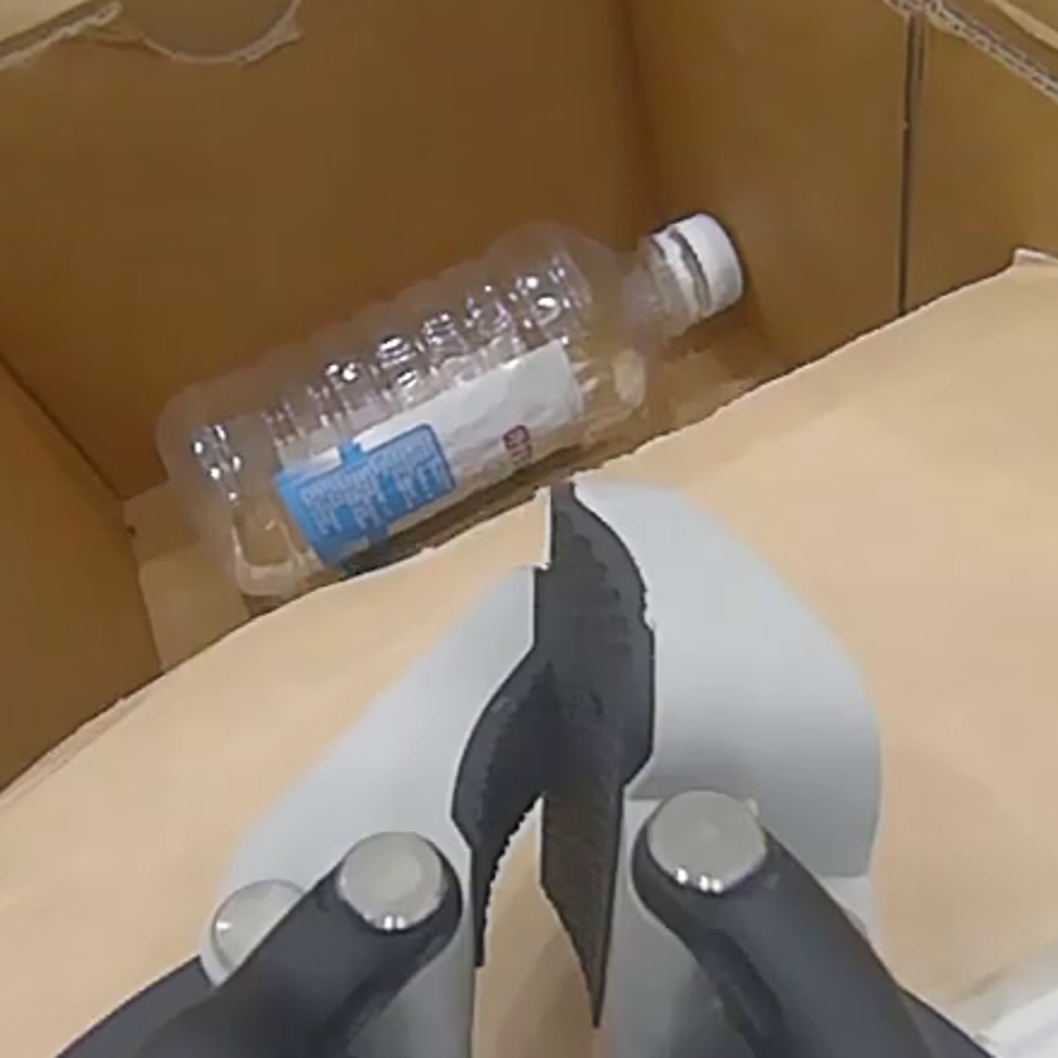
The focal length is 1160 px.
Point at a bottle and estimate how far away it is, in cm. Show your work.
Pixel: (506, 359)
Edges: (414, 287), (507, 474)
Size in the image = √((507 - 414)² + (474 - 287)²) = 209 px
Physical size ≈ 6.1 cm
Depth = focal length · physical size / size in the image = 1160 · 6.1 / 209 = 33.9 cm
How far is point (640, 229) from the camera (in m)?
0.400
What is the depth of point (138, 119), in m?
0.316
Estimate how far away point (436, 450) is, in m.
0.337
